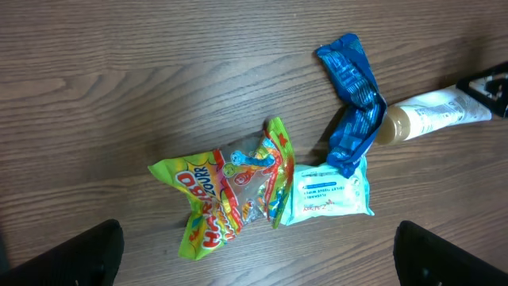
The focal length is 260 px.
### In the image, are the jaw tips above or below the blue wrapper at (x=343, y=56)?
Below

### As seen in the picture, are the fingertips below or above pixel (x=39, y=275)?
Above

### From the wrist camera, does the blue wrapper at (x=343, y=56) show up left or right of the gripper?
right

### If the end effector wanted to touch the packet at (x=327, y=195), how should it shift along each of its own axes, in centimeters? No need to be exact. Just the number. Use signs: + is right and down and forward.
+9, +13, +20

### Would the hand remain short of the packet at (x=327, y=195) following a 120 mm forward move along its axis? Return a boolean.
True

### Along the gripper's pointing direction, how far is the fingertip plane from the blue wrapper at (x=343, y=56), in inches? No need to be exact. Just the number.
10

